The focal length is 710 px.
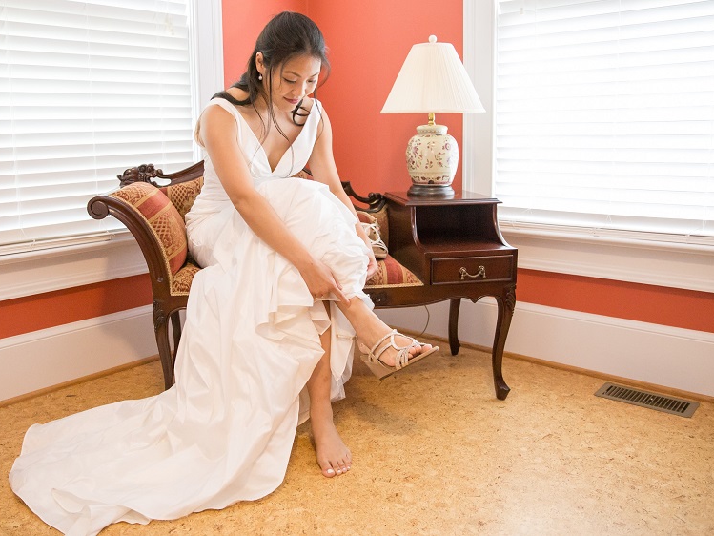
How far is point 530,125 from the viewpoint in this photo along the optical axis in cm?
304

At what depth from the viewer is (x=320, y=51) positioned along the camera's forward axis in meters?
2.24

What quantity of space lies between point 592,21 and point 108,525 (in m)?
2.46

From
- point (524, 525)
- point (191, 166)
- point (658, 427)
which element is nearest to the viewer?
point (524, 525)

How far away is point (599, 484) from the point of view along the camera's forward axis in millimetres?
2098

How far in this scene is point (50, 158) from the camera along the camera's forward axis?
8.91ft

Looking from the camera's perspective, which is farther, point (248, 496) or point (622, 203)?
point (622, 203)

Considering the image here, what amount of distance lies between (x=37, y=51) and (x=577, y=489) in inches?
95.2

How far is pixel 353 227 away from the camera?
2360 millimetres

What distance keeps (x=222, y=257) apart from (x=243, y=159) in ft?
1.08

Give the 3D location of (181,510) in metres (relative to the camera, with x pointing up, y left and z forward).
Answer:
(-0.65, 0.47, 1.86)

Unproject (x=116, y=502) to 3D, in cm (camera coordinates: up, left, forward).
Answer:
(-62, 64, 185)

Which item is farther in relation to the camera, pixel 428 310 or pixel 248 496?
pixel 428 310

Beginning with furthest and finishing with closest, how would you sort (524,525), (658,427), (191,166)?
(191,166), (658,427), (524,525)

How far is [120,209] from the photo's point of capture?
2318mm

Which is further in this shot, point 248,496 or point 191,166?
point 191,166

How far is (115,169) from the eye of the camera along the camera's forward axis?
296 cm

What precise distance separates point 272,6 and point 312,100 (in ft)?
3.89

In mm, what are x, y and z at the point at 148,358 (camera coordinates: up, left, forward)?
(-411, 952, 3174)

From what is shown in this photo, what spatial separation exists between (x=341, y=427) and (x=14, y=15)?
6.31 feet

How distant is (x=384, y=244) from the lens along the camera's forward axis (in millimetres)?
2903

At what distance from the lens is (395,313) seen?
365 cm

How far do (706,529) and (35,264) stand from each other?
2392mm
